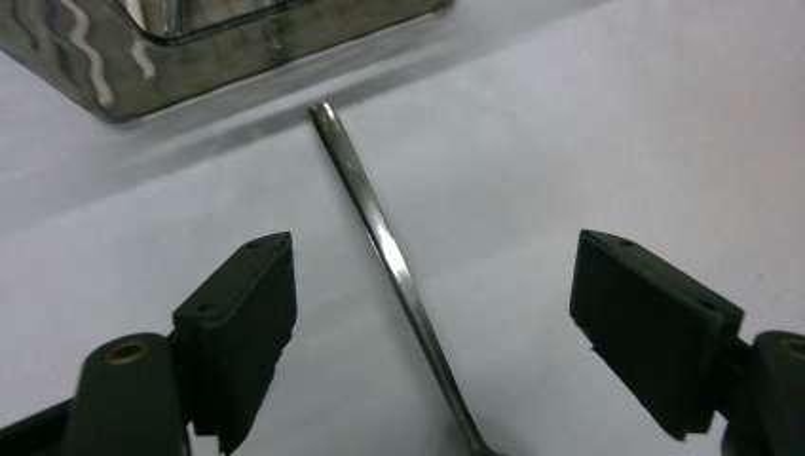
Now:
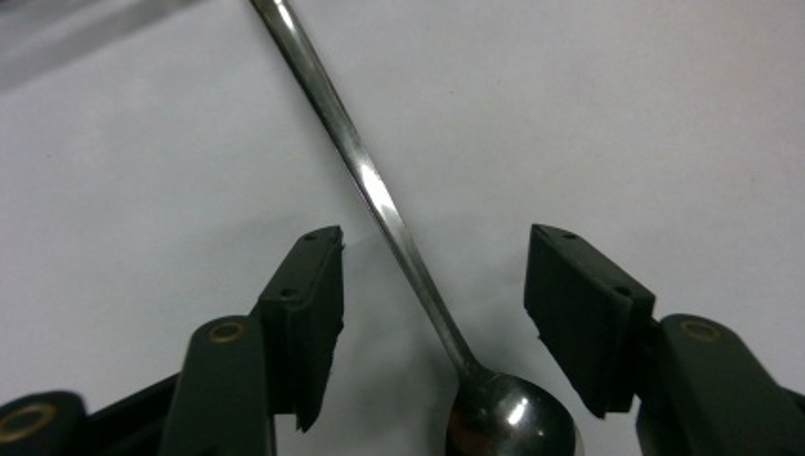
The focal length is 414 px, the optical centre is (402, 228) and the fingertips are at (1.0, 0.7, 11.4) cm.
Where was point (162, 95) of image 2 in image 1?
[242, 204]
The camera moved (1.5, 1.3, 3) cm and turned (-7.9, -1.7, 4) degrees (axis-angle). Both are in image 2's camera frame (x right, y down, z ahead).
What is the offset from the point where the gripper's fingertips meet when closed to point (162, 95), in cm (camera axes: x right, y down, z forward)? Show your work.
In image 1: (242, 204)
Lens distortion: small
Without the rotation = (242, 204) rotated by (7.9, 1.7, -4) degrees = (250, 157)
Disparity in x = 250 - 162 = 88 px
Pixels from centre = 250 - 402 = -152 px
Depth = (focal length * move right - pixels from centre * move ahead) / disparity = (414 * 1.5 - (-152) * 3) / 88 = (621 - (-456)) / 88 = 1077 / 88 = 12.2 cm
Right of the camera = (x - centre x) * depth / focal length = (162 - 402) * 12.2 / 414 = -7.1 cm
Down from the camera = (y - centre y) * depth / focal length = (95 - 228) * 12.2 / 414 = -3.9 cm
Offset = (right, down, depth) - fingertips = (-7.1, -3.9, 12.2) - (1.0, 0.7, 11.4) = (-8.1, -4.6, 0.8) cm
Between the fingers? no
